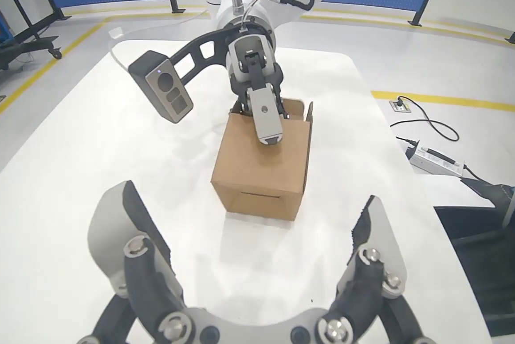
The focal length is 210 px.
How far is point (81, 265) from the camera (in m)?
0.207
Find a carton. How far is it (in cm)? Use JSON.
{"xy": [262, 163], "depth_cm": 19.2}
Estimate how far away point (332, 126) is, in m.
0.363
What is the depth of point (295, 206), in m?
0.207
